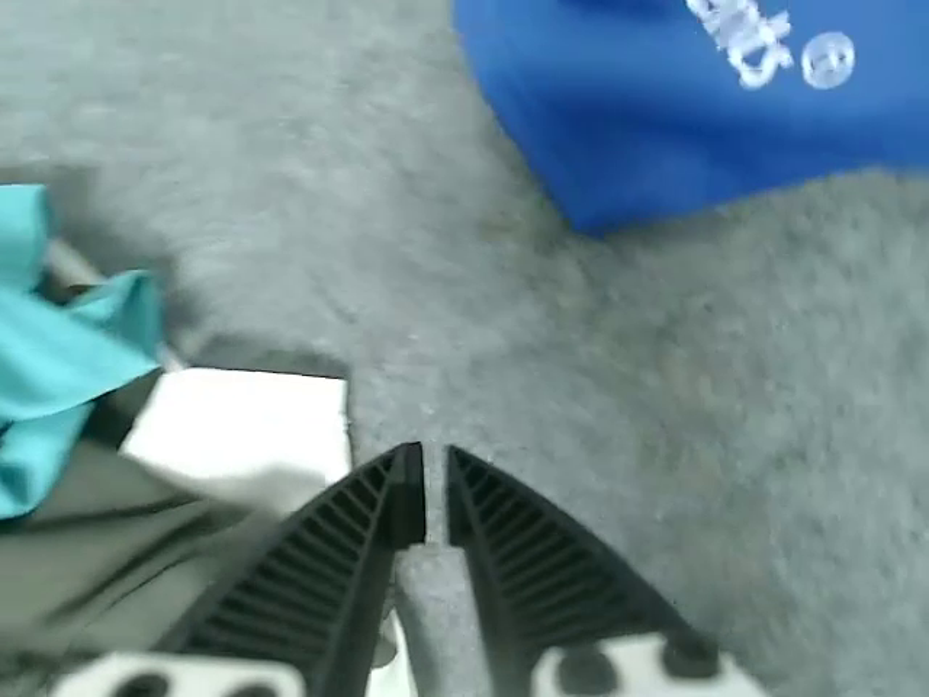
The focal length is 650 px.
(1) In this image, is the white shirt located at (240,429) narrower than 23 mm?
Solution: no
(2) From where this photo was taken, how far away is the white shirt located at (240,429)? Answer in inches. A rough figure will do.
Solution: approx. 9 in
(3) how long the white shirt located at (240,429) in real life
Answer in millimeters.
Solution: approx. 78 mm
